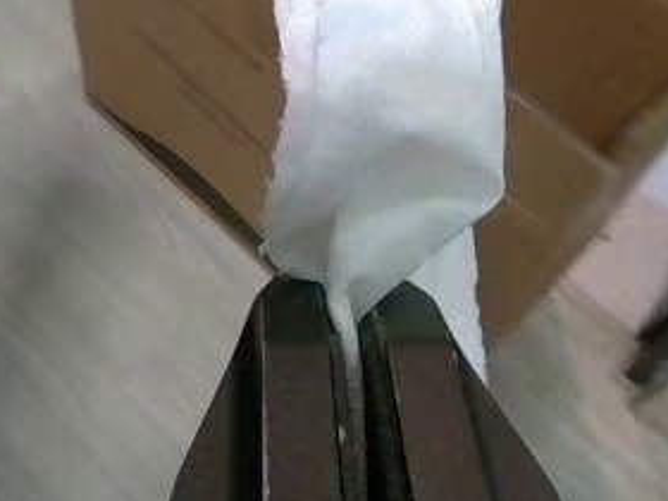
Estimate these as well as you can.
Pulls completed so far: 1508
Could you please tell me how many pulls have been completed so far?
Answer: So far, 1508 pulls have been completed.
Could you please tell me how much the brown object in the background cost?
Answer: I'm sorry, but the price of the brown object can't be determined from the photo.
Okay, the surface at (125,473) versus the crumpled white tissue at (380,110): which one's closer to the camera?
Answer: The crumpled white tissue at (380,110).
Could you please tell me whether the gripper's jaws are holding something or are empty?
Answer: The jaws are closed on a piece of soft white material.
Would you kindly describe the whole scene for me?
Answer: Two dark gripper jaws reach in from the bottom of the photo, with a soft white, tissue-like sheet at their tips. Behind it is a brown surface that looks like cardboard, and a pale greyish floor or surface shows on the left. The picture is somewhat blurry.
